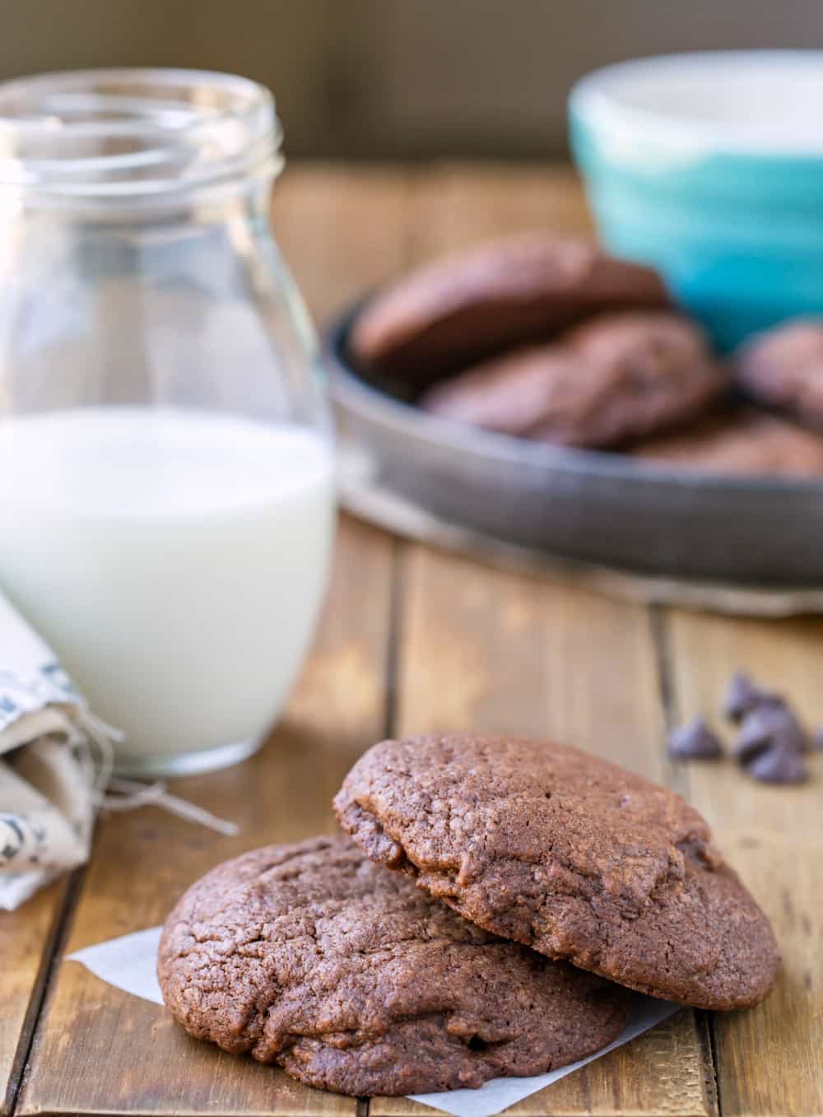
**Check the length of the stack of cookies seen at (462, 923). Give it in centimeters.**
9.7

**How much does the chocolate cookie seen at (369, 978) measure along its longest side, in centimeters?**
7.7

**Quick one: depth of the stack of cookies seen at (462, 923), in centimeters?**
40.0

